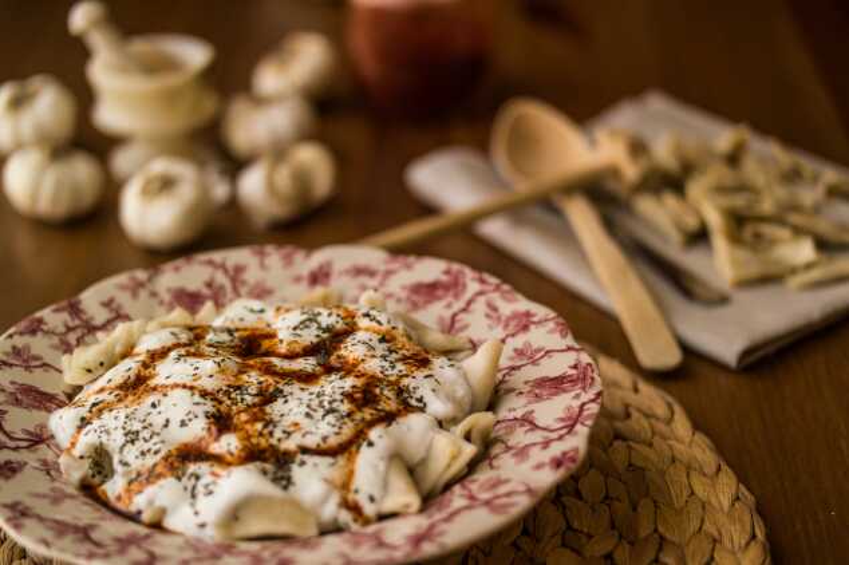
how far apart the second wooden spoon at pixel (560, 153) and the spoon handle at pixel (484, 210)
~10.6 cm
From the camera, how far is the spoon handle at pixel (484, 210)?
~81.6 cm
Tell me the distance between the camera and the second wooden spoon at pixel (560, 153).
~90.4 cm
